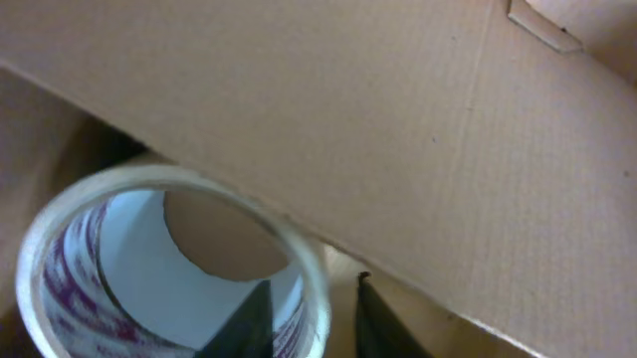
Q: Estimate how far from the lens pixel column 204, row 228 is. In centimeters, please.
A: 16.9
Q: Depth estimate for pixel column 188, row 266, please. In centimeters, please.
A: 17.1
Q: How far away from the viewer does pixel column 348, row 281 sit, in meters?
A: 0.176
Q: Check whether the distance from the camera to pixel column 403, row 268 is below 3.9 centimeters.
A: nope
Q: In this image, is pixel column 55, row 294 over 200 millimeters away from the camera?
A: nope
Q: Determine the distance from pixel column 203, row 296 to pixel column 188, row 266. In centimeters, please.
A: 1.9
